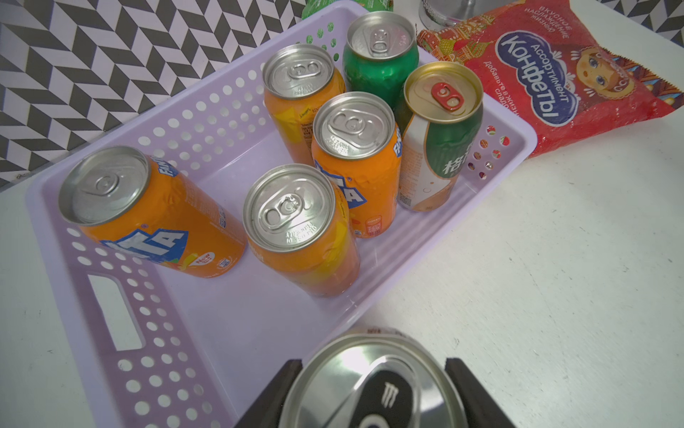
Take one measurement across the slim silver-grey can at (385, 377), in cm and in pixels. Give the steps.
True span ≈ 4.6 cm
Endpoints: (297, 377), (448, 377)
Span in the image = 448 − 297 = 151 px
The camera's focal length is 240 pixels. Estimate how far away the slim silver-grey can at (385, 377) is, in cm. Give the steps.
Distance from the camera = focal length × true span / span in the image = 240 × 4.6 / 151 = 7.3 cm
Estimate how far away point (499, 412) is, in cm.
6.3
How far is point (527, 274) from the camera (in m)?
0.237
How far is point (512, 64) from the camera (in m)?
0.275
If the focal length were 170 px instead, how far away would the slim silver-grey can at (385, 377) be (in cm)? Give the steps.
Distance from the camera = focal length × true span / span in the image = 170 × 4.6 / 151 = 5.2 cm
